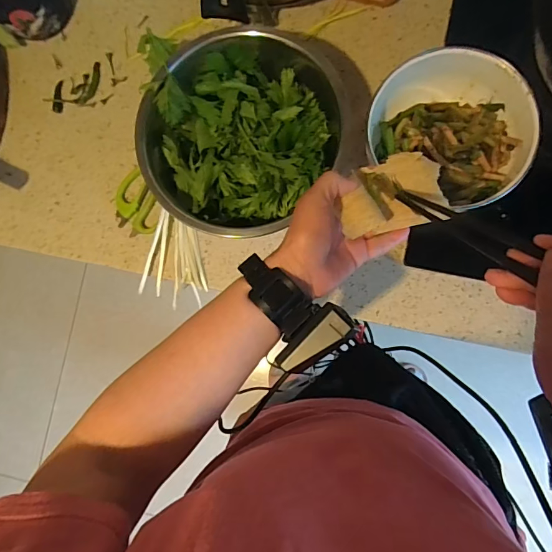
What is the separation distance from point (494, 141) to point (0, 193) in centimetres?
63.7

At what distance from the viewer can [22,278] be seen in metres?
1.45

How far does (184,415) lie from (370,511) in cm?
14.6

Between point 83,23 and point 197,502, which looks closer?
point 197,502

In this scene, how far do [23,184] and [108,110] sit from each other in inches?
6.09

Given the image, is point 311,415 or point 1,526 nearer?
point 1,526

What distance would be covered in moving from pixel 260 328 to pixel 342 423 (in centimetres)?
10.7

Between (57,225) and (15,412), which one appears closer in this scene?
(57,225)

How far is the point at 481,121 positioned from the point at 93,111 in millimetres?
502

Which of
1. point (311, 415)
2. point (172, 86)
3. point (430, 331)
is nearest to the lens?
point (311, 415)

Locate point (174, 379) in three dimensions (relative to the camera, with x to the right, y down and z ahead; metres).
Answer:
(-0.076, 0.078, 0.314)

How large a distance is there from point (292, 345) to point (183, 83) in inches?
13.49

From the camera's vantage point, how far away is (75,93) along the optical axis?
0.57m

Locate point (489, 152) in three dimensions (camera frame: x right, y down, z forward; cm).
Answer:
(25.0, -14.5, 48.7)

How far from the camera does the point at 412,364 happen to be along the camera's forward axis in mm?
1236

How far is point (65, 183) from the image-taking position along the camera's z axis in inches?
22.41

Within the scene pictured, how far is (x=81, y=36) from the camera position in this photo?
585 millimetres

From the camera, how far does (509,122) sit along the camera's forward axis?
0.48 metres

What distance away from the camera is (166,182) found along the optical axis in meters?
0.49

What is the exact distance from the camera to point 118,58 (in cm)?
57.8

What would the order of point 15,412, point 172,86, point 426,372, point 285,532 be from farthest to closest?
point 15,412
point 426,372
point 172,86
point 285,532

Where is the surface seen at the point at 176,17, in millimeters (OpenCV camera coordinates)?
(-139, -359, 577)

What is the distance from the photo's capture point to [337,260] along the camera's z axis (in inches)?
14.66
